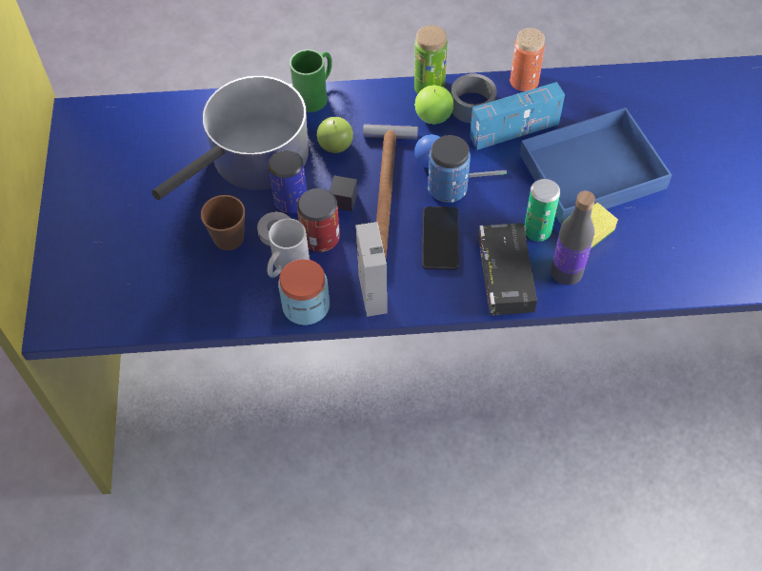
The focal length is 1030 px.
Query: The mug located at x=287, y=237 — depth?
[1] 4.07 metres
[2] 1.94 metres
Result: 2
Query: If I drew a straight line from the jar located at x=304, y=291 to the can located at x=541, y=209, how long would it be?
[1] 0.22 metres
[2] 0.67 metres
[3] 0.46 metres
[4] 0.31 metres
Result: 3
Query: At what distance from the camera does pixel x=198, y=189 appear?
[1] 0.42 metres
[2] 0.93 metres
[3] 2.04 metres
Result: 3
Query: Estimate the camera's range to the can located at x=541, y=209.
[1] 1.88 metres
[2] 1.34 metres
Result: 1
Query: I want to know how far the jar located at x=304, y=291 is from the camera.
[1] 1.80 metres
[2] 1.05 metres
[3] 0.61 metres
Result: 1
